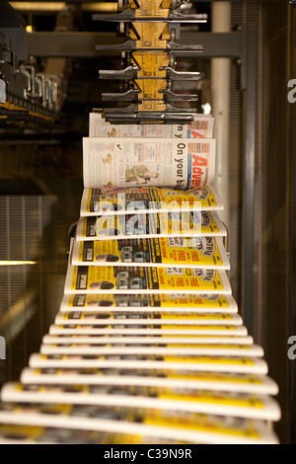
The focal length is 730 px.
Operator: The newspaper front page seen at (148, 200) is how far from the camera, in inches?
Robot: 65.6in.
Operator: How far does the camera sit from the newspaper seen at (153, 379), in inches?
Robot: 46.6in.
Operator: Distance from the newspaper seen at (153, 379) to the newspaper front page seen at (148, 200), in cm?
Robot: 57.4cm.
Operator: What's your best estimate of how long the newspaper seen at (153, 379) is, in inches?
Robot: 16.6in.
